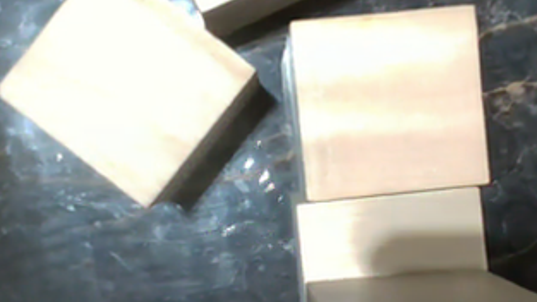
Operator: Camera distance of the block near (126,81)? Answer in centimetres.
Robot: The depth is 26.2 centimetres.
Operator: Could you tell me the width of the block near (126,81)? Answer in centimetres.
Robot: roughly 6.7 centimetres
